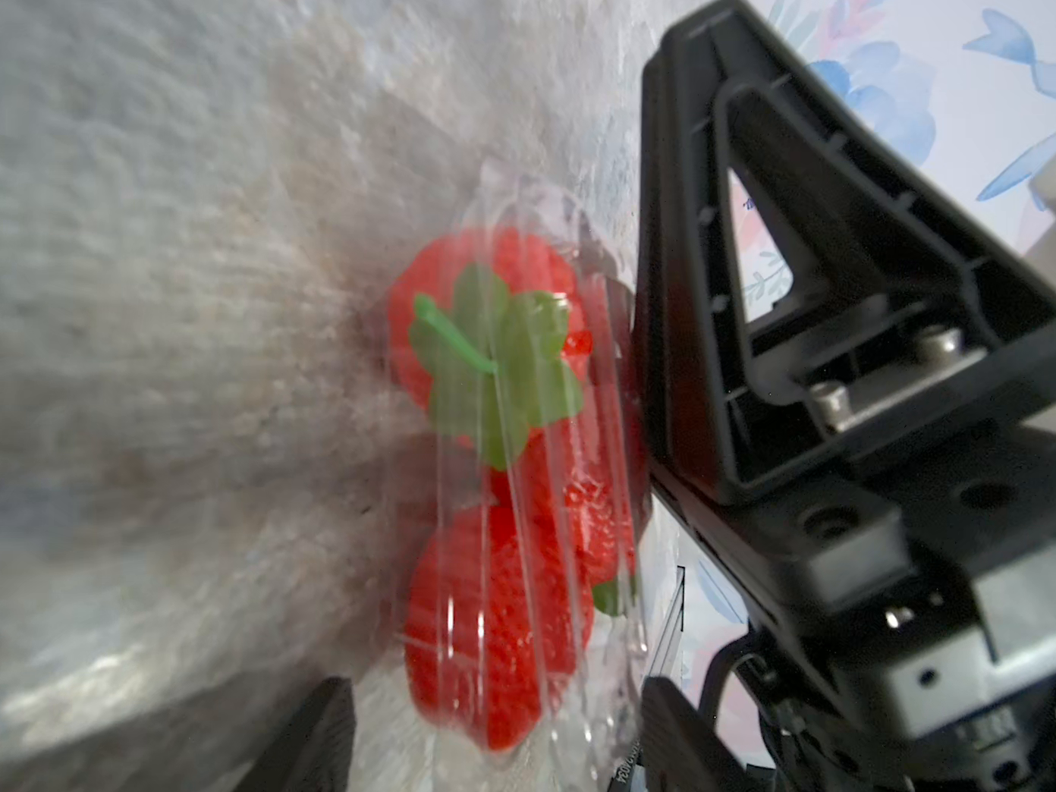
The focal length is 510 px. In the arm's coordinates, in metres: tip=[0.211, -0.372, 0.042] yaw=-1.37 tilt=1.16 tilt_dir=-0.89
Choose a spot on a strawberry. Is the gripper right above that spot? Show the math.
Strawberry: pixel (476, 643)
Where the gripper would land: (498, 695)
Error right in the picture: about -0.003 m
Error up in the picture: about 0.011 m
Picture right, in the arm's axes = (cos(yaw), sin(yaw)) = (cos(-1.37), sin(-1.37)) = (0.199, -0.980)
Picture up, in the arm's axes = (-sin(yaw), cos(yaw)) = (0.980, 0.199)
Move = error right * picture right + error up * picture up = -0.003 * (0.199, -0.980) + 0.011 * (0.980, 0.199) = (0.010, 0.005) m
Target = tip + move = (0.211, -0.372) + (0.010, 0.005) = (0.221, -0.367) m
Length of the move = sqrt(0.010^2 + 0.005^2) = 0.011 m
Lined up (within 0.02 m)? 0.011 < 0.02, so yes
